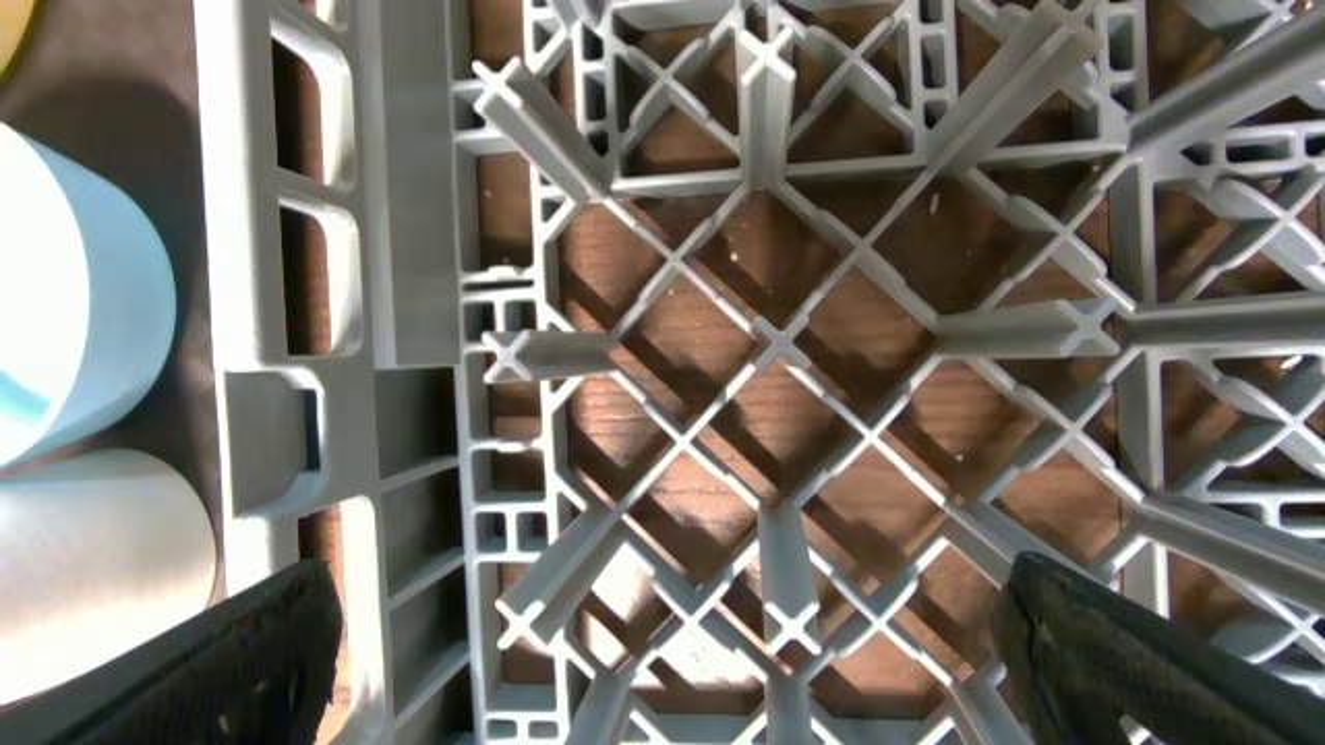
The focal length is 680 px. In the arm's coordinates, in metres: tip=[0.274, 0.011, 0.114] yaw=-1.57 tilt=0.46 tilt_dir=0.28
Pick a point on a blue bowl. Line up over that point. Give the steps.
Blue bowl: at (63, 290)
Spot straight below the gripper: (710, 479)
Offset right in the image ≈ -0.243 m
Offset up in the image ≈ 0.064 m
Image right, in the arm's axes = (cos(yaw), sin(yaw)) = (cos(-1.57), sin(-1.57)) = (0.001, -1.000)
Image up, in the arm's axes = (-sin(yaw), cos(yaw)) = (1.000, 0.001)
Move = offset right × image right + offset up × image up = -0.243 × (0.001, -1.000) + 0.064 × (1.000, 0.001) = (0.064, 0.243) m
Target = tip + move = (0.274, 0.011) + (0.064, 0.243) = (0.338, 0.254) m
Distance to move = √(0.064² + 0.243²) = 0.251 m
Already lined up (within 0.02 m)? 0.251 ≥ 0.02, so no
